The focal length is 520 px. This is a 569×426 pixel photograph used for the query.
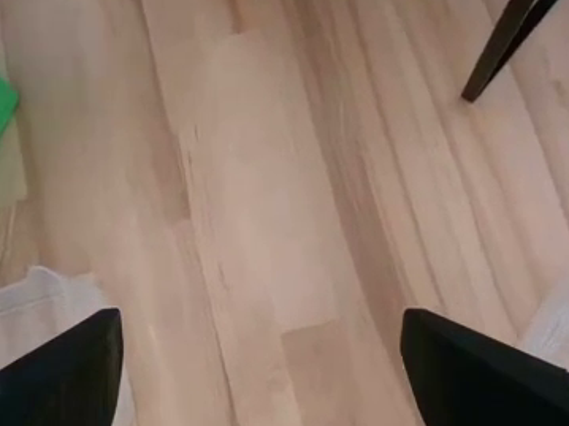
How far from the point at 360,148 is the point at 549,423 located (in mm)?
338

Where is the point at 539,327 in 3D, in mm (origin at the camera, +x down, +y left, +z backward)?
(77, -169, -361)

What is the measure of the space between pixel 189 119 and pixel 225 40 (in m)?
0.072

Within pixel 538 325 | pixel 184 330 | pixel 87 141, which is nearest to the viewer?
pixel 538 325

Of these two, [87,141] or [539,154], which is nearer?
[539,154]

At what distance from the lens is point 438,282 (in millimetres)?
374

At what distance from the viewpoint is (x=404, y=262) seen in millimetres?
380

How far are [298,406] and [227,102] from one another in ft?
0.794

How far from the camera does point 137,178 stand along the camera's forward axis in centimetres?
41.7

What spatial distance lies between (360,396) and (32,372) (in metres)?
0.329

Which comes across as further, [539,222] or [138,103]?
[138,103]

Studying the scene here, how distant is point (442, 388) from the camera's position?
0.306ft

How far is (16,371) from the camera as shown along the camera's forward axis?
68 mm

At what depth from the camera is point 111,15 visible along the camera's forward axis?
0.447 metres

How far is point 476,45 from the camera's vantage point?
1.318 feet

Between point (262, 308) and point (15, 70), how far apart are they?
1.031 ft

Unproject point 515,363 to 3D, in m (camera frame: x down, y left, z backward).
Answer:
(0.023, -0.035, -0.081)

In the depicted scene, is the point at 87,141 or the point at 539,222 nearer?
the point at 539,222

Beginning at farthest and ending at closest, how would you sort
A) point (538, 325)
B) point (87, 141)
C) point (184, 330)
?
point (87, 141)
point (184, 330)
point (538, 325)

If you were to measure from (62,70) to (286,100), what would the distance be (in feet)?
0.672

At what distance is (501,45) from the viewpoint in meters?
0.313

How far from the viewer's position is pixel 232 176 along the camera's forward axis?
407 millimetres

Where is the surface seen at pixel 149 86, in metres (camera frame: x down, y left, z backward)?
(-0.107, 0.115, -0.430)
